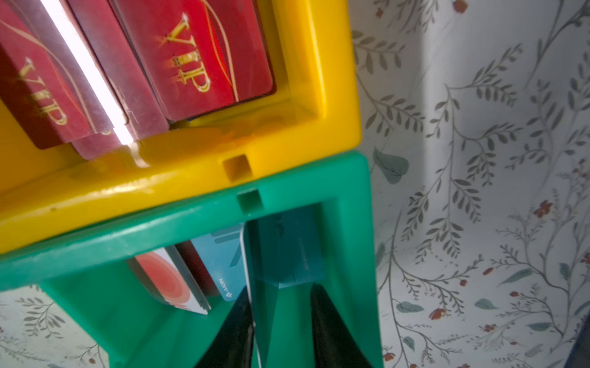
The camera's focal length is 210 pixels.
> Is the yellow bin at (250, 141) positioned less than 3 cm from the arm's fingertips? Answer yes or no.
no
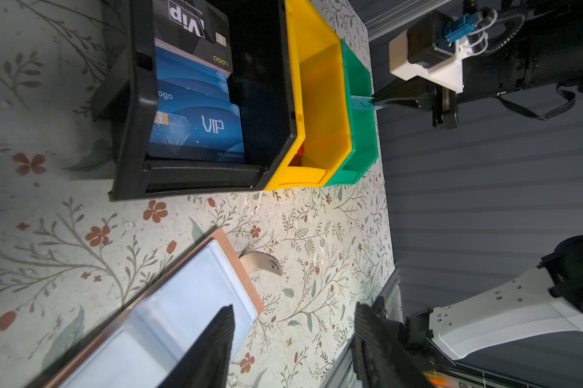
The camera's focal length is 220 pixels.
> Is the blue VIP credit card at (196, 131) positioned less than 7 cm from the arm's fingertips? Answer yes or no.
no
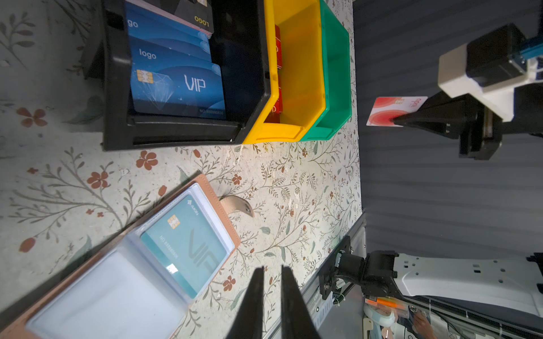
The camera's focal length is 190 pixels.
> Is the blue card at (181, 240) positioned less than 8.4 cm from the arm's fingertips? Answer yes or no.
no
